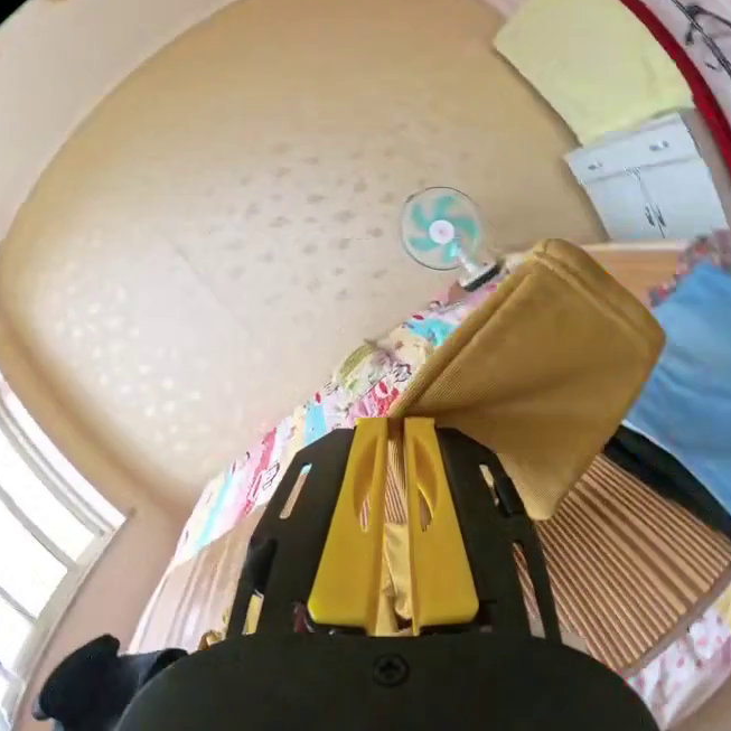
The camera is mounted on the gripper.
depth of the surface at [157, 341]: 1.57 m
depth of the surface at [203, 289]: 1.54 m
the surface at [211, 620] vs the surface at [142, 213] farther: the surface at [142, 213]
the surface at [153, 301] z distance from camera: 1.52 m
the surface at [151, 636] depth (from camera): 0.70 m
